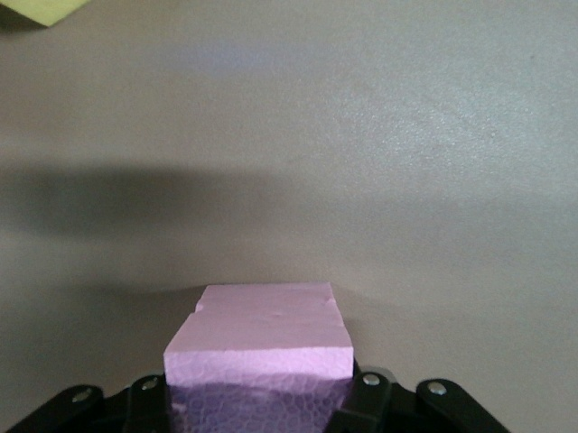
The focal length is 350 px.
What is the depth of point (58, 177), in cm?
15.9
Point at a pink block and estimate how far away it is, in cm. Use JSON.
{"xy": [259, 361], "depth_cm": 10.7}
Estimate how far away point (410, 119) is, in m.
0.156
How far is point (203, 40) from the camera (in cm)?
15.0
